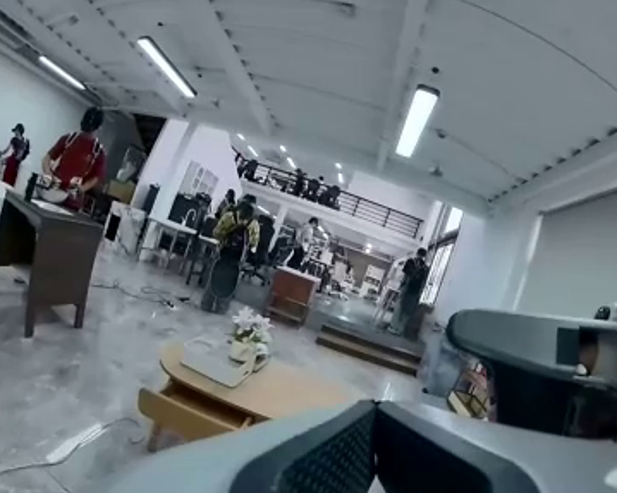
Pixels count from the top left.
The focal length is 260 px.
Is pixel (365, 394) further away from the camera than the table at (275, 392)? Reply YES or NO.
YES

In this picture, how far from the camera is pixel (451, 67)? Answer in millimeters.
Roughly 1746 mm

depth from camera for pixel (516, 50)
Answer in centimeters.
Roughly 124.5 cm

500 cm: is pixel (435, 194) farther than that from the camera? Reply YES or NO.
NO

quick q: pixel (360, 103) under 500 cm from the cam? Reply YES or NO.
YES

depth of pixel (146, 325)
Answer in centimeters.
Roughly 219.6 cm

